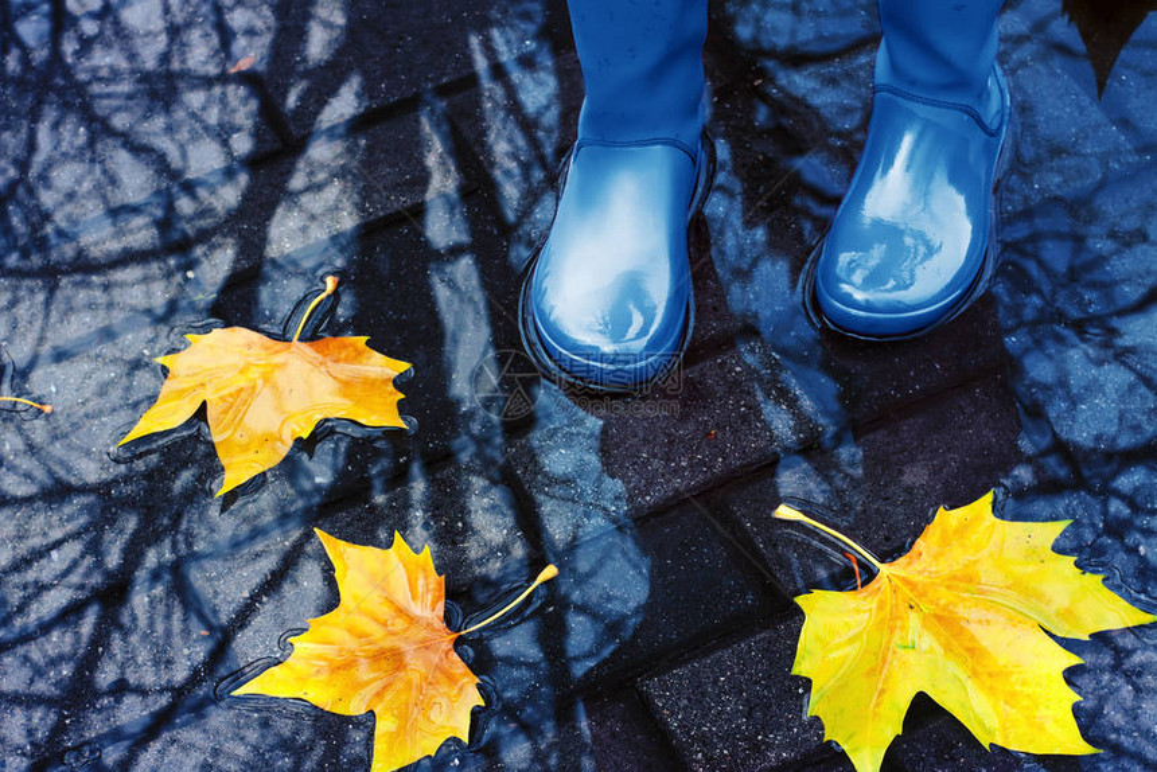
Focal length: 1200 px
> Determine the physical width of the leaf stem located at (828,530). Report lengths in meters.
approximately 0.003m
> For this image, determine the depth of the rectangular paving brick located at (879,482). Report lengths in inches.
approximately 27.4in
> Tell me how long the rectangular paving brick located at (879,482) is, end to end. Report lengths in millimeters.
approximately 171mm
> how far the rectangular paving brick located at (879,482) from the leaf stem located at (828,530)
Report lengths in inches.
approximately 1.7in
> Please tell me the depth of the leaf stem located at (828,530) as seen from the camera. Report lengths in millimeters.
approximately 686mm
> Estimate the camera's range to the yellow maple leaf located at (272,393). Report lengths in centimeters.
approximately 70.1cm
